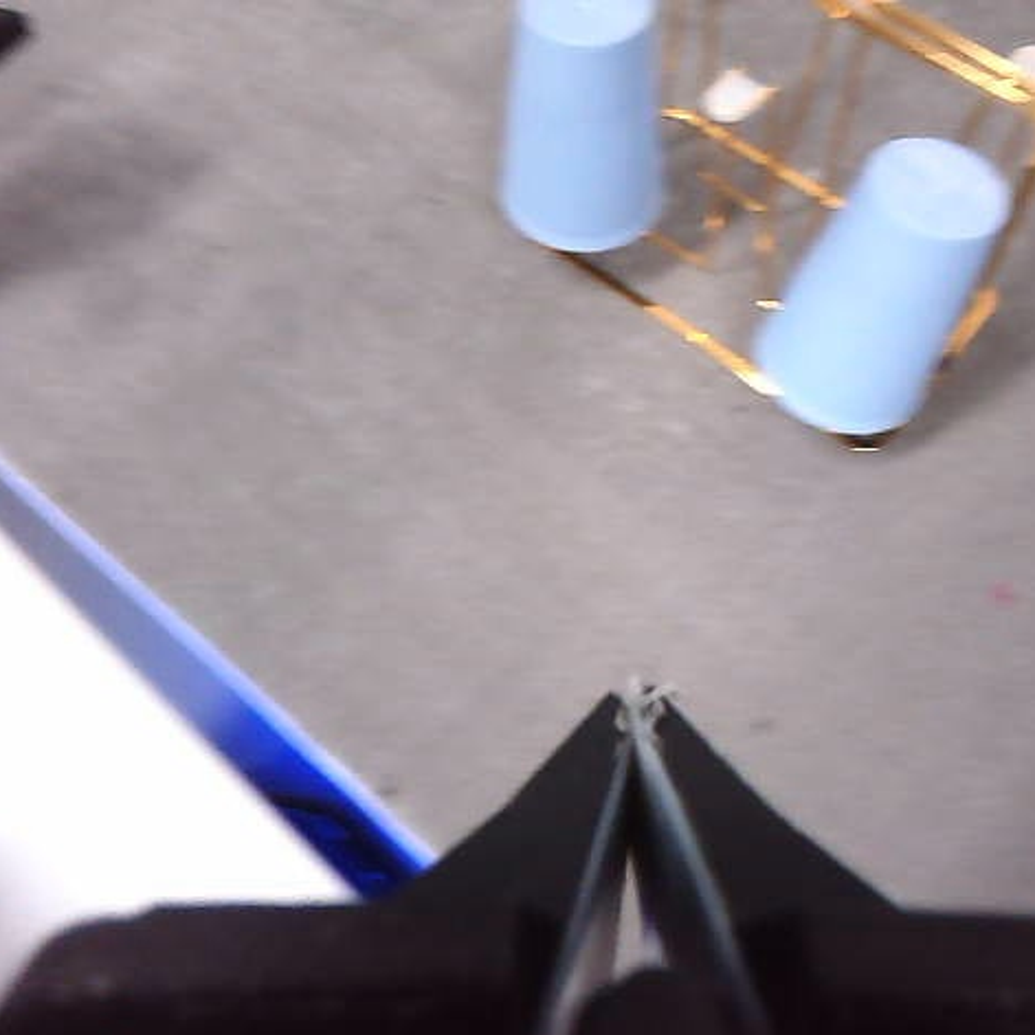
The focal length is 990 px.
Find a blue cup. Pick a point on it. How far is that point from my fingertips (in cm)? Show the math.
Where the fingertips would meet: pixel (642, 715), depth ≈ 13.4 cm
Blue cup: pixel (585, 159), depth ≈ 44.7 cm
Ahead = object depth − fingertip depth = 44.7 − 13.4 = 31.3 cm
Right of the fingertips ≈ -2.6 cm
Down from the fingertips ≈ -19.0 cm
Total distance = √(ahead² + right² + down²) = √(31.3² + (-2.6)² + (-19.0)²) = 36.7 cm
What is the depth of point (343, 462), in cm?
48.2
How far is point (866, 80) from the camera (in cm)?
60.8
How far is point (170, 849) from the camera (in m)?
0.392
